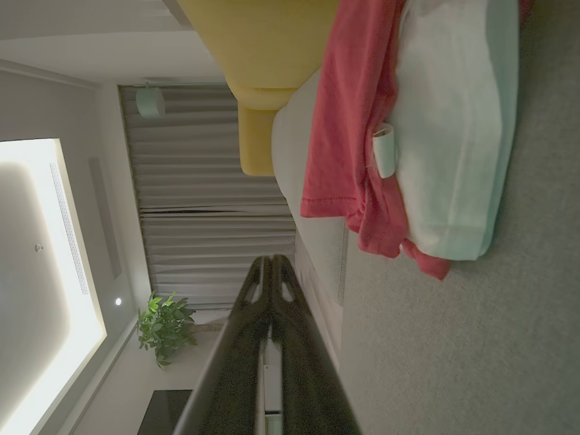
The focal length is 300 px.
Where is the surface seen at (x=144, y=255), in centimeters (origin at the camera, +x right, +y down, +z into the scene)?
(-187.7, 49.1, 367.8)

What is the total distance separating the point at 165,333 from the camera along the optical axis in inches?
132.71

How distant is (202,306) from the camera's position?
4.11 meters

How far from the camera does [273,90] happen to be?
1.58 metres

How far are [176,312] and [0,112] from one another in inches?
97.92

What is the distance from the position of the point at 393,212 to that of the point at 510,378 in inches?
4.05

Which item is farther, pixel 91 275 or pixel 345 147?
pixel 91 275

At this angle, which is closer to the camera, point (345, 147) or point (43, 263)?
point (345, 147)

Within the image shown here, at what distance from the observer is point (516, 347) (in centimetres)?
13.7

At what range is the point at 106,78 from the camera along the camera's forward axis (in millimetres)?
2833

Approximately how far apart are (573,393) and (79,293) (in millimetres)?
3327

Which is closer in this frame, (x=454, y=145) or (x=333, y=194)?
(x=454, y=145)

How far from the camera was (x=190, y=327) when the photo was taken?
3451 millimetres

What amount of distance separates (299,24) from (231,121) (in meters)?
3.10

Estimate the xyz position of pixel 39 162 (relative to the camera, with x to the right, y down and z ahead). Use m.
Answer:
(-2.010, -0.451, 2.253)

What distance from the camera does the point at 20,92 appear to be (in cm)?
216.5

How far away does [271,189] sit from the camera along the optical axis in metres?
3.74
